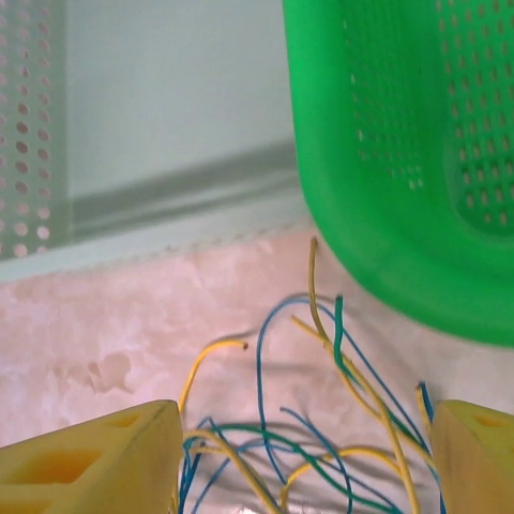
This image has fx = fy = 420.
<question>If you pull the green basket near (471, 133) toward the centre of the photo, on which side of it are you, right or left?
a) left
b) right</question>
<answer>a) left</answer>
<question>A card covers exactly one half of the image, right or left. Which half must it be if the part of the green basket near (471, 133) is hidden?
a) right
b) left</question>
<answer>a) right</answer>
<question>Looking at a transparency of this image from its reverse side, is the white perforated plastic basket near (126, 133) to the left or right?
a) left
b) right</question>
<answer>b) right</answer>
